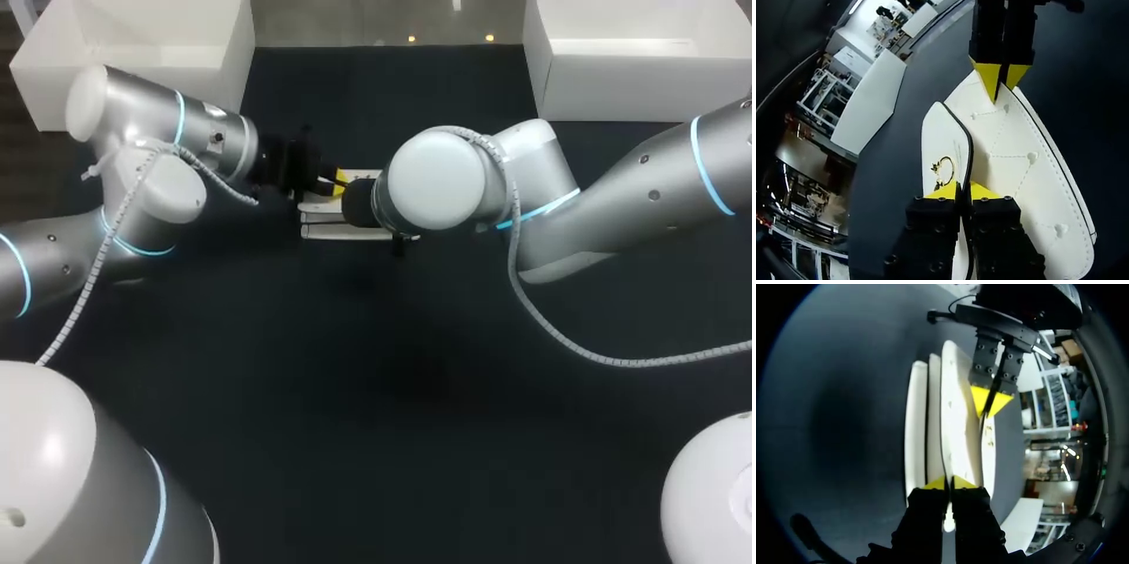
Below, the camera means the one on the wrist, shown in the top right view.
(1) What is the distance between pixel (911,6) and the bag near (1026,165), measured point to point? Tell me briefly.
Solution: The 3D distance between pixel (911,6) and the bag near (1026,165) comes to 488.4 cm.
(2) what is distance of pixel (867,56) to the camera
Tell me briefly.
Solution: From the lens, pixel (867,56) is about 464.4 cm away.
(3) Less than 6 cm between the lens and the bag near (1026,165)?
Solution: no
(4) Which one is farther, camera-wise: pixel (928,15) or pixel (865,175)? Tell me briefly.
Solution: Comparing pixel (928,15) with pixel (865,175), the object at greater depth is pixel (928,15).
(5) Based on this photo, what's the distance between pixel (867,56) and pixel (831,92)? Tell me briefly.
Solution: A straight line from pixel (867,56) to pixel (831,92) would be 189.2 cm long.
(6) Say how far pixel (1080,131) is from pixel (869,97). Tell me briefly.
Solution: The Euclidean distance from pixel (1080,131) to pixel (869,97) measures 52.1 cm.
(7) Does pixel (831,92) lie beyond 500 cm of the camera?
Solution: no
